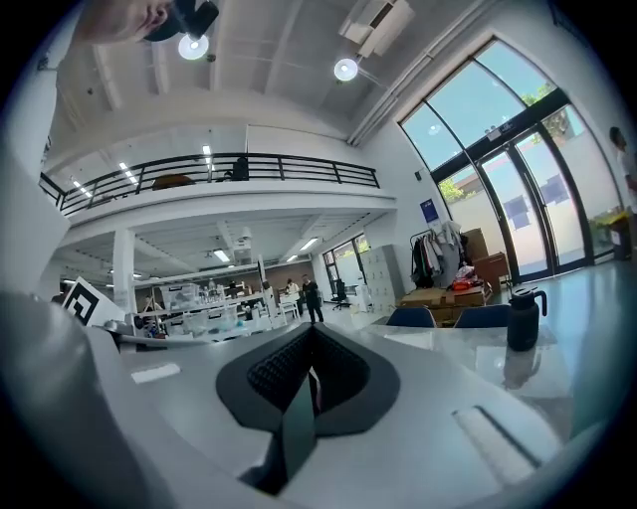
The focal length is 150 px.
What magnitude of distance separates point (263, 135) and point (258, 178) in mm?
1355

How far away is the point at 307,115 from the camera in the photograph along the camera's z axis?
3.136m

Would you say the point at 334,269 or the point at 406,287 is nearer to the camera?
the point at 406,287

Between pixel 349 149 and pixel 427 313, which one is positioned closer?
pixel 427 313

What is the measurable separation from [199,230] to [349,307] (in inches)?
189.23

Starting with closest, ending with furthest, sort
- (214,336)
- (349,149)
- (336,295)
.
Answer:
(214,336) → (349,149) → (336,295)

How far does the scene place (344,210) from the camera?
2.778 m

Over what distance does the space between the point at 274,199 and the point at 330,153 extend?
7.491ft

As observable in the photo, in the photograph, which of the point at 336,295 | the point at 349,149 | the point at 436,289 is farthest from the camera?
the point at 336,295

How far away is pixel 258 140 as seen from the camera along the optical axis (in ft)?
8.819

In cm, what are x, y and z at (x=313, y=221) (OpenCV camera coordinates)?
(-9.8, -66.1, 332.0)

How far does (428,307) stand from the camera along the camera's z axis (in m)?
1.776

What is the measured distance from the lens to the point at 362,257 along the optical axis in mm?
4120

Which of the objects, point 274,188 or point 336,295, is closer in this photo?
point 274,188

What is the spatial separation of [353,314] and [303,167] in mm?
4144

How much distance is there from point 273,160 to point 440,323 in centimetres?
388.0

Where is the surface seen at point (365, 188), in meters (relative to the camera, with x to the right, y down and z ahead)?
(1.019, -1.316, 2.956)

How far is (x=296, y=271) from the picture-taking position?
5.991m

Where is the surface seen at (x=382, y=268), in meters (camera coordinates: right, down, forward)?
(1.610, 0.451, 3.522)

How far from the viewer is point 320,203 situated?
2.473m

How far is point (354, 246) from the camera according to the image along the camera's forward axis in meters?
5.192

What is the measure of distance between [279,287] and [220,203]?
4487 millimetres

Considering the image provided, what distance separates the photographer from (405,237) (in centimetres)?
328.3
